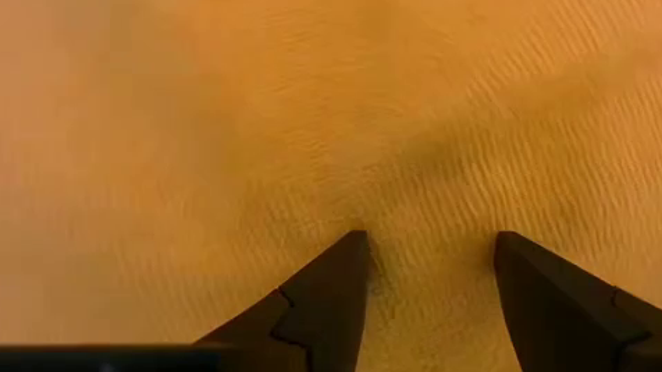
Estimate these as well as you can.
Operator question: how far should I jog the arm left/right and up/down to center on the orange cloth seen at 399,84, in cm?
Left: 1.0 centimetres, then up: 3.7 centimetres
How far ahead of your fingertips is the orange cloth seen at 399,84, counting only the way the gripper faces, in cm?
About 1.3 centimetres
